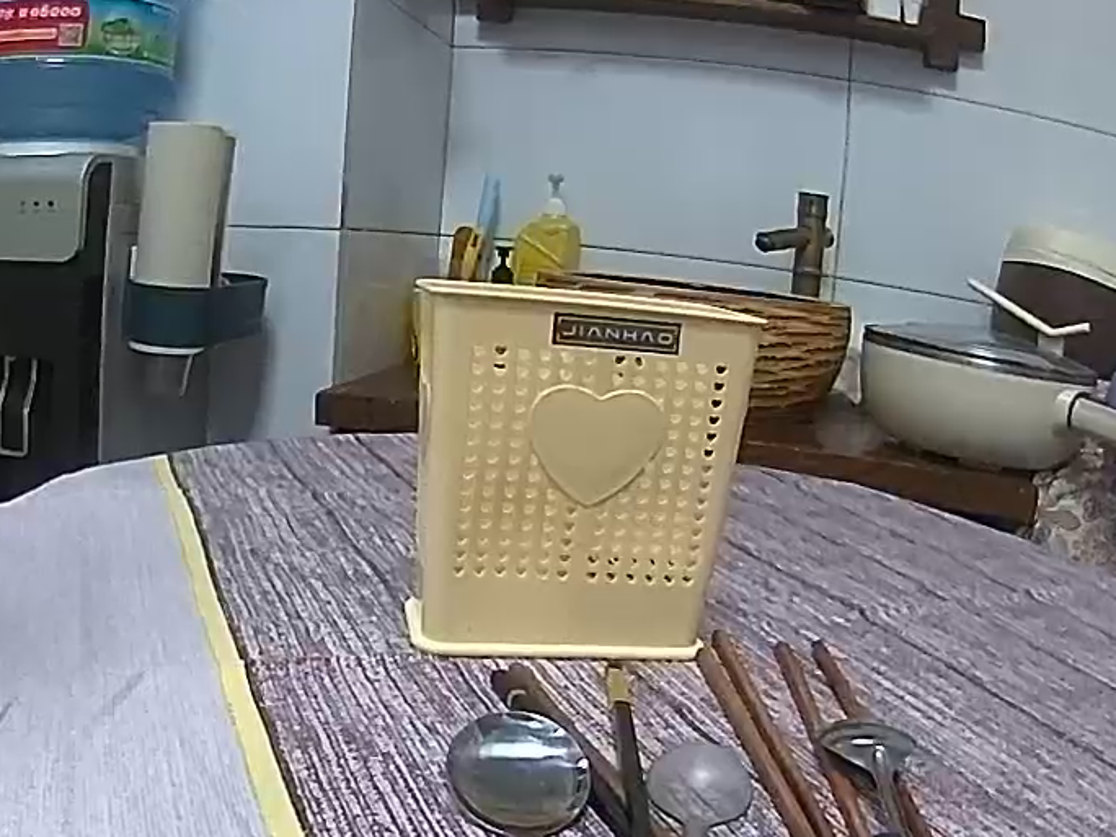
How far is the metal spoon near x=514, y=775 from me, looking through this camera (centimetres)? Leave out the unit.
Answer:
30.1
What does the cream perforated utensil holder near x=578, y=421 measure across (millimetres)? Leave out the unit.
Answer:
131
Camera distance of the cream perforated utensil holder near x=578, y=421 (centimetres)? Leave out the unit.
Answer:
39.4
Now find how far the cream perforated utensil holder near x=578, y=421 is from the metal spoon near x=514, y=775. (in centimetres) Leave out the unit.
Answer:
15.7
